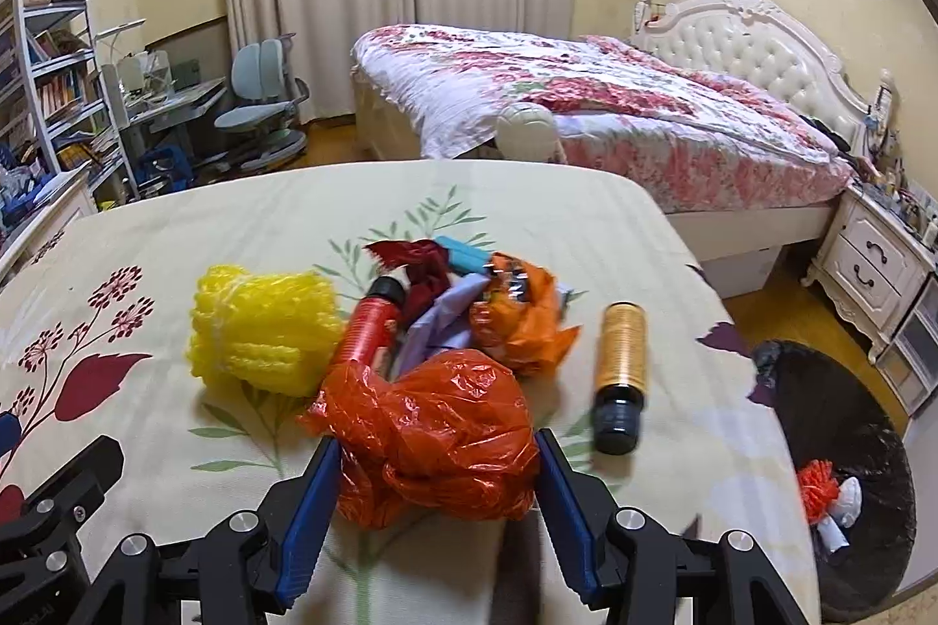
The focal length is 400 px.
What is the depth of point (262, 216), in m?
0.29
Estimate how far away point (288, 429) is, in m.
0.16
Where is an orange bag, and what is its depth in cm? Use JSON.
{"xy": [446, 436], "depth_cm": 9.8}
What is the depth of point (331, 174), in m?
0.33
